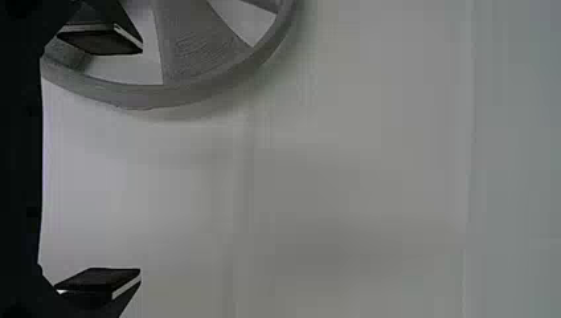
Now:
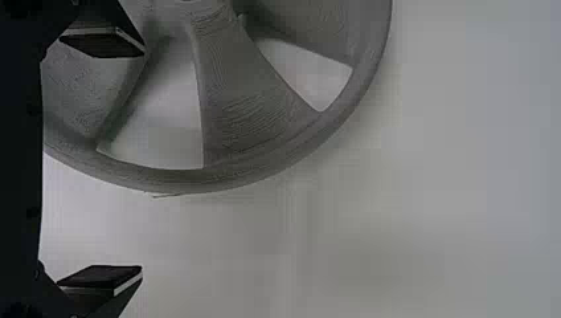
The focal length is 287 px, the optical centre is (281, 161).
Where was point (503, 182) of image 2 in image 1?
[397, 104]
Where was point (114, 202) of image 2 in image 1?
[90, 121]
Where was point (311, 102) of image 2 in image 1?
[246, 39]
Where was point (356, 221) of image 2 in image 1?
[287, 134]
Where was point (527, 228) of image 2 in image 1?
[415, 138]
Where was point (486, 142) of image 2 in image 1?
[384, 74]
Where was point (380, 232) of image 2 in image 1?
[306, 142]
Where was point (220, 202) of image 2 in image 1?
[178, 120]
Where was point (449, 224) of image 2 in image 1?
[358, 136]
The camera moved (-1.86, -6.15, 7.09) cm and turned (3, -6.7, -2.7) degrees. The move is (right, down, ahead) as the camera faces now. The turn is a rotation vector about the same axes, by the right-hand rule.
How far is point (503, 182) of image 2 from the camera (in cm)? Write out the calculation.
Same point in image 1: (397, 104)
Lens distortion: small
Corrected for the turn = (397, 104) rotated by (-3, 6.7, 2.7) degrees = (439, 123)
Parallax in x = 439 - 503 = -64 px
Pixels from centre = 439 - 281 = 158 px
Depth = (focal length · move right - pixels from centre · move ahead) / parallax = (287 · (-1.86) - 158 · 7.09) / (-64) = (-533.82 - 1120.22) / (-64) = -1654.04 / (-64) = 25.8 cm
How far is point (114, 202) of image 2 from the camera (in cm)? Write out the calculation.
Same point in image 1: (90, 121)
Lens distortion: small
Corrected for the turn = (90, 121) rotated by (-3, 6.7, 2.7) degrees = (138, 131)
Parallax in y = 131 - 202 = -71 px
Pixels from centre = 131 - 161 = -30 px
Depth = (focal length · move down - pixels from centre · move ahead) / parallax = (287 · (-6.15) - (-30) · 7.09) / (-71) = (-1765.05 - (-212.7)) / (-71) = -1552.35 / (-71) = 21.9 cm
